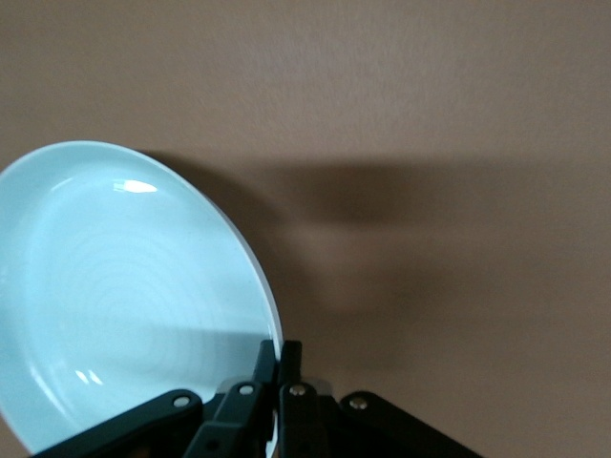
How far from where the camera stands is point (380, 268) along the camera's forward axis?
176mm

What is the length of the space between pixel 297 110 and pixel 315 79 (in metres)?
0.01

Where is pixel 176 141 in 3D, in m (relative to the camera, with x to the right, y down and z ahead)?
(-0.062, -0.042, 0.172)

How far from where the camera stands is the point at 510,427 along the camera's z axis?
189 millimetres

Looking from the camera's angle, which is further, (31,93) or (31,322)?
(31,322)

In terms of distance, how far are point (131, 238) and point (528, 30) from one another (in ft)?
0.64

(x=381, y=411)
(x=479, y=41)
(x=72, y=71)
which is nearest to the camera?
(x=381, y=411)

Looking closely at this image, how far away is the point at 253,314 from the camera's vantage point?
0.558ft

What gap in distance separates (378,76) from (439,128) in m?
0.03

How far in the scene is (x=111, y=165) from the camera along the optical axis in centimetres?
16.6

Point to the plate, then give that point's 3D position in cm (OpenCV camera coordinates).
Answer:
[125, 305], at (-9.4, 3.9, 18.9)

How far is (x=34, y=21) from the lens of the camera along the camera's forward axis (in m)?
0.17

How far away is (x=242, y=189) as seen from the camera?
0.571ft

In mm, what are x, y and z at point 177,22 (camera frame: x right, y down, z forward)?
(-57, -90, 159)

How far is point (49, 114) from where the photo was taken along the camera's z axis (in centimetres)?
17.6

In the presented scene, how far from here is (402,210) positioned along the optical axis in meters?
0.17

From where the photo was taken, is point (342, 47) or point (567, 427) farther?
point (567, 427)

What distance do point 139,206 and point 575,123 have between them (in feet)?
0.63
